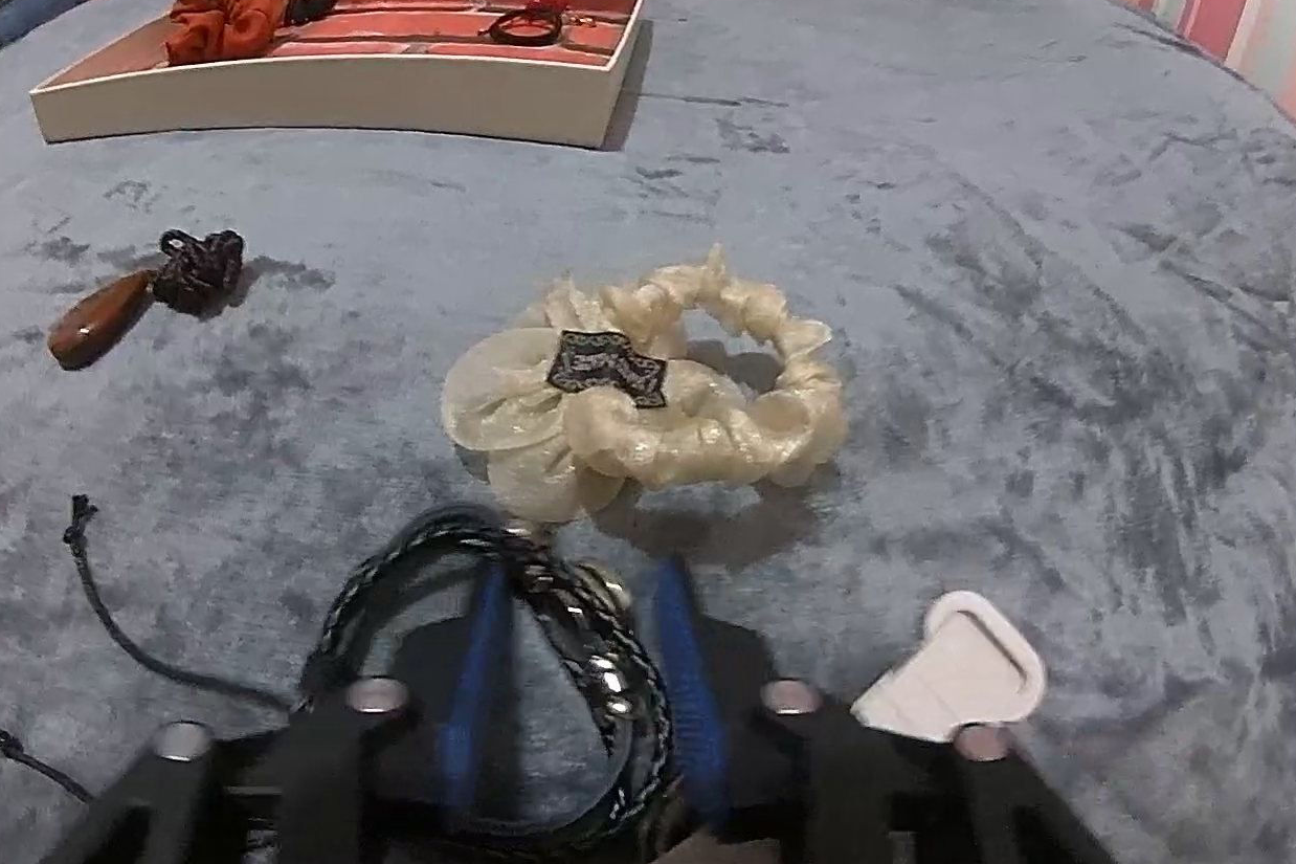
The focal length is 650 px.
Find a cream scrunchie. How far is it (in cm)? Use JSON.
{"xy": [560, 451], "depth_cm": 13.1}
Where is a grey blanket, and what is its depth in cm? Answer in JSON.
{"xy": [1118, 314], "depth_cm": 19.9}
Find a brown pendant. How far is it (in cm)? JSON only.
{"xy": [101, 318], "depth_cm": 15.0}
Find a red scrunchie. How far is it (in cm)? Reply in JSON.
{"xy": [228, 21], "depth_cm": 30.8}
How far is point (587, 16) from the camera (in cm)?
38.5
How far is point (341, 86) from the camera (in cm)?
23.1
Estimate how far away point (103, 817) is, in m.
0.04
